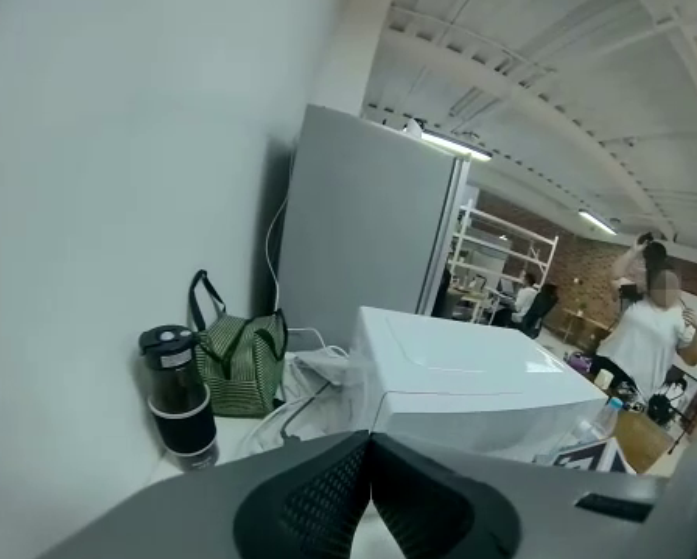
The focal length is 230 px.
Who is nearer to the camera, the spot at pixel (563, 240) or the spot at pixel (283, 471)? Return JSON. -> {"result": "spot at pixel (283, 471)"}
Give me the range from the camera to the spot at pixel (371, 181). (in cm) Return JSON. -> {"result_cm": 71.0}
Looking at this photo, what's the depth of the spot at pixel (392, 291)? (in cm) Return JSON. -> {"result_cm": 79.9}
